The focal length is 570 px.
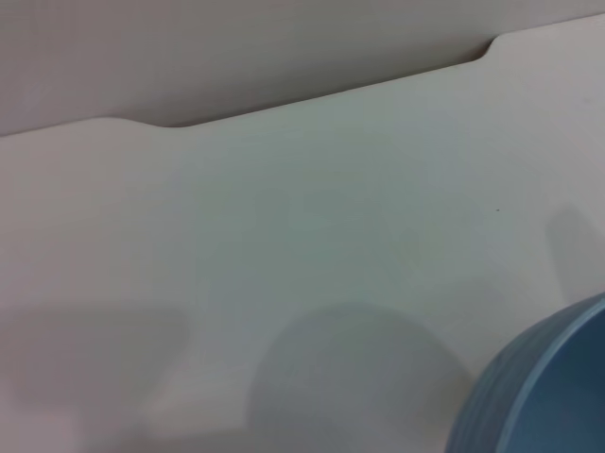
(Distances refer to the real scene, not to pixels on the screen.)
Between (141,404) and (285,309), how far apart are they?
96 millimetres

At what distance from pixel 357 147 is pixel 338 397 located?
7.59 inches

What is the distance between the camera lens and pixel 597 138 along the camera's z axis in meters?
0.52

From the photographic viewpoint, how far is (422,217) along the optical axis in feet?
1.36

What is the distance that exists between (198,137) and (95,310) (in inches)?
5.50

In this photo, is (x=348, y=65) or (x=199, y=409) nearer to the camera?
(x=199, y=409)

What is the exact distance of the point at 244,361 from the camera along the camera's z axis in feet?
1.07

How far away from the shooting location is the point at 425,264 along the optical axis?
1.287ft

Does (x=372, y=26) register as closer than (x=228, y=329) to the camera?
No

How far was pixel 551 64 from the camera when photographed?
1.844ft

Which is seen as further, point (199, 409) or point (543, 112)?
point (543, 112)

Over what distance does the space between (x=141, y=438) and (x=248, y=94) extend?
11.83 inches

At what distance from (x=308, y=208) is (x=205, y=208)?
0.07 m

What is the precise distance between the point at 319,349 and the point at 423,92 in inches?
10.30

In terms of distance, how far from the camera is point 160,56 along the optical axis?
42.9 centimetres

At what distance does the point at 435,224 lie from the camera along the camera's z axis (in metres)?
0.41

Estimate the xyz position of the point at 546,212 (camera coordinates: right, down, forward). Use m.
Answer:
(0.193, -0.013, 0.448)

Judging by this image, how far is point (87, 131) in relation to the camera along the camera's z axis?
40.7 centimetres

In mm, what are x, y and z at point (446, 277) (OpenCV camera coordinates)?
(102, 33, 391)

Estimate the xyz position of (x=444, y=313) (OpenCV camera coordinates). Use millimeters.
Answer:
(96, 55, 375)

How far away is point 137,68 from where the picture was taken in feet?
1.41
